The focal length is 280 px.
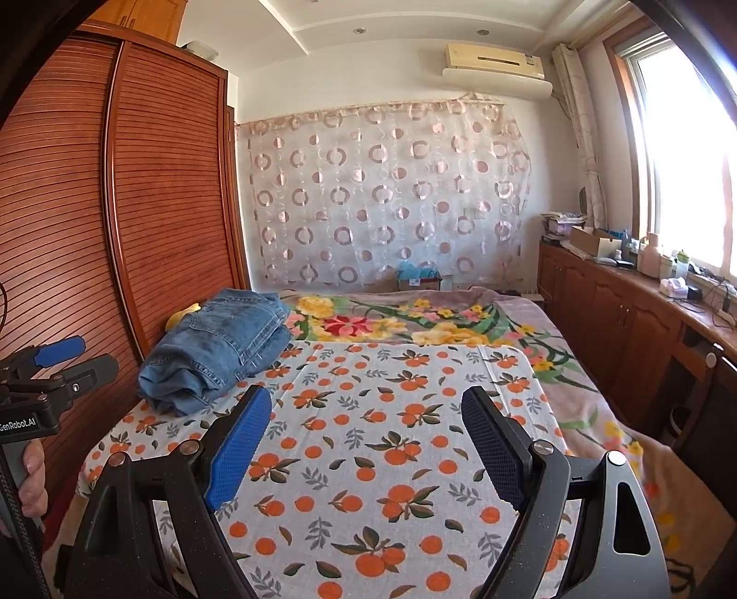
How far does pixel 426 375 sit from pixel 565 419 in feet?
1.345

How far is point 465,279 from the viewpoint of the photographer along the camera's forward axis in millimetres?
1720

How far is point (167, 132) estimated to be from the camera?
64.7cm

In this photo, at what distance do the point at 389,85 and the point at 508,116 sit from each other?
2.447 ft

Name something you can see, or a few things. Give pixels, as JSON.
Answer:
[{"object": "slatted wooden wardrobe", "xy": [115, 208]}]

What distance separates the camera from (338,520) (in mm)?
187

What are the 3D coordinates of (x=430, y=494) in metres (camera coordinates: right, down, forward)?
(0.052, 0.145, 0.204)

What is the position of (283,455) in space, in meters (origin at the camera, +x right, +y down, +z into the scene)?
(-0.080, 0.133, 0.253)

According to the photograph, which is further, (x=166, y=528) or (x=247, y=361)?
(x=247, y=361)

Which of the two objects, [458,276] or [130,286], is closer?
[130,286]

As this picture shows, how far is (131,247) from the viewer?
61.3 cm

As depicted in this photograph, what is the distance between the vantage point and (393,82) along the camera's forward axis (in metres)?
1.343

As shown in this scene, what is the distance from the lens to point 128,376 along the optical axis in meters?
0.613

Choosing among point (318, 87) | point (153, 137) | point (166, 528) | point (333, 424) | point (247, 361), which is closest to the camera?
point (166, 528)

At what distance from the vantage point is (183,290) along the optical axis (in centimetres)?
86.0

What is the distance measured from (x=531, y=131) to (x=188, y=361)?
1.993 metres

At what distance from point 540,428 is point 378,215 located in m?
1.563

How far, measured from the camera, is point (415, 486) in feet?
0.699
